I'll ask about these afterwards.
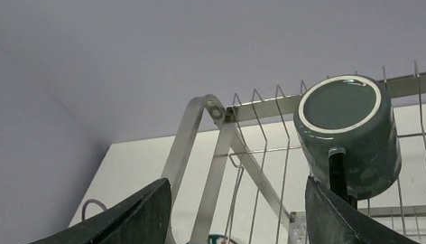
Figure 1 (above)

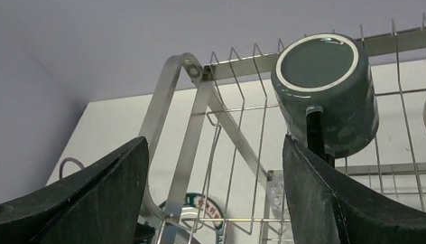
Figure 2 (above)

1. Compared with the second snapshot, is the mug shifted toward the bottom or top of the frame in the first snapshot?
Bottom.
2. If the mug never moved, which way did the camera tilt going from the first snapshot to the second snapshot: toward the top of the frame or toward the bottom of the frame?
Toward the bottom of the frame.
